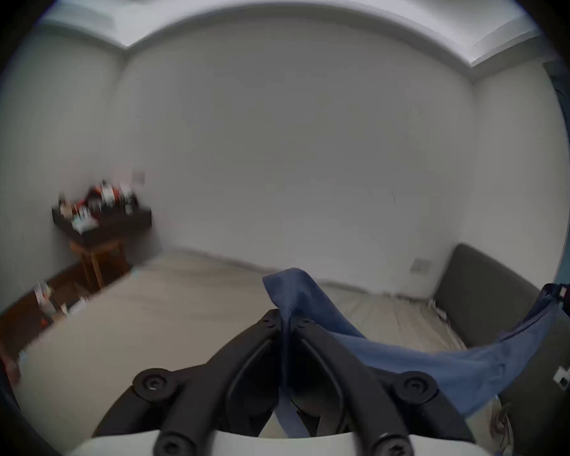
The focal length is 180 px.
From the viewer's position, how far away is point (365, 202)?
0.976 metres

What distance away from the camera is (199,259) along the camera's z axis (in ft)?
3.519

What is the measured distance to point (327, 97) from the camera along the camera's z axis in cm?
85.2

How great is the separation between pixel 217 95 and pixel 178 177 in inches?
23.75

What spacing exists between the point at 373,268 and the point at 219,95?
147.6 cm

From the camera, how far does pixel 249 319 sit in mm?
695

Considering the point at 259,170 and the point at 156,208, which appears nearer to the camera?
the point at 259,170

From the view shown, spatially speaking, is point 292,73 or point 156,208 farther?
point 156,208

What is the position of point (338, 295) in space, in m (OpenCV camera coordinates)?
(0.307, 0.388, 0.984)

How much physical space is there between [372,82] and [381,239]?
966mm

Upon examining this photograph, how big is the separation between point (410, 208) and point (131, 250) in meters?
2.242

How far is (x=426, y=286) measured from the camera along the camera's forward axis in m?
1.050

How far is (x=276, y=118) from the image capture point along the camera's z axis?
3.018 ft

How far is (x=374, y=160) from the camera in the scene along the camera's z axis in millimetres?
909

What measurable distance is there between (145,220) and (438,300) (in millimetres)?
2268

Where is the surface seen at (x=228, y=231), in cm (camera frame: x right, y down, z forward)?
(-35.9, 2.0, 113.2)

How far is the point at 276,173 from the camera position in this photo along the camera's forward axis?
1.001 meters

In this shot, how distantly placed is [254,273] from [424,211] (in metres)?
1.129

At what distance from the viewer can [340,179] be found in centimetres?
96.4

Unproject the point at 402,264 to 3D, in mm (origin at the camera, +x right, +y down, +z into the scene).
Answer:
(774, 234, 1036)
